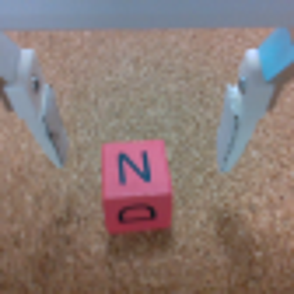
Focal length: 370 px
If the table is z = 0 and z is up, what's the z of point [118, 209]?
1 in
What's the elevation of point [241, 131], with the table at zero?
3 in
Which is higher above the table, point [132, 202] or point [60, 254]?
point [132, 202]
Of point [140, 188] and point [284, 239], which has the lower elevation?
point [284, 239]
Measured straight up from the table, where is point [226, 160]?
2 in
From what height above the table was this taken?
7 in
